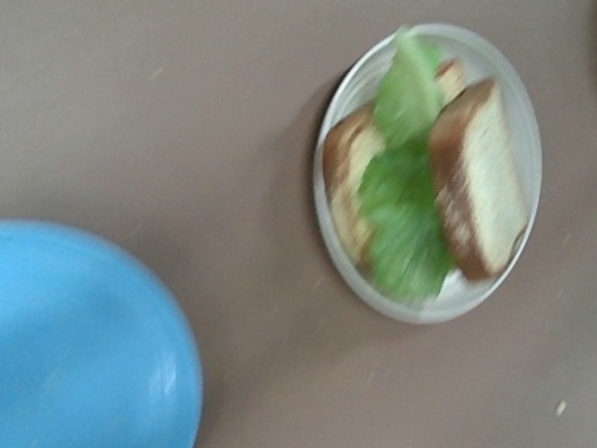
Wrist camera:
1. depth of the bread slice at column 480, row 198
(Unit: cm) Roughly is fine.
34 centimeters
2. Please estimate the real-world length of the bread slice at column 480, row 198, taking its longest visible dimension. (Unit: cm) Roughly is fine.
11 centimeters
